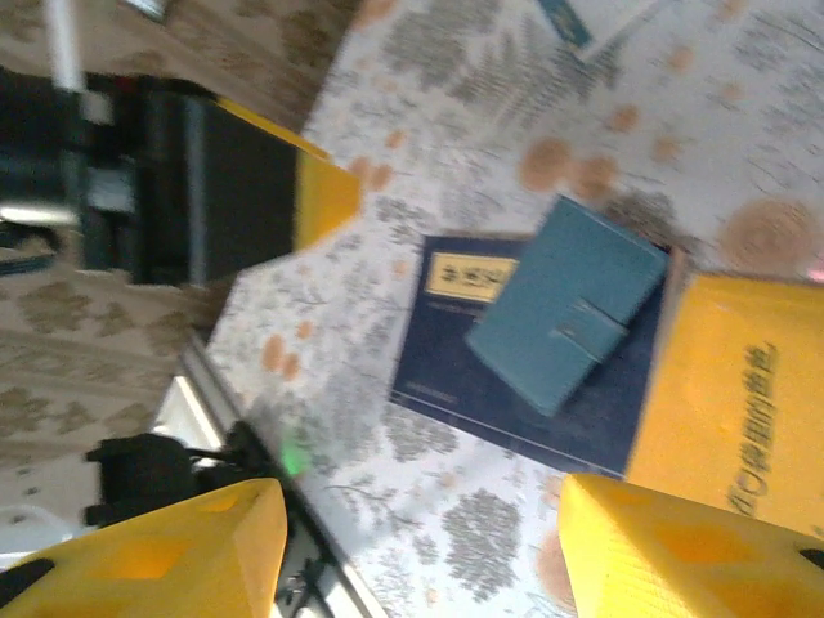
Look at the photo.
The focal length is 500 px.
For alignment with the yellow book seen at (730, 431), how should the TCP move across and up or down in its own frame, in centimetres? It's 13.7 cm right and 6.9 cm down.
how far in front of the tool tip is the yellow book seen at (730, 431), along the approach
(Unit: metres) About 0.104 m along the axis.
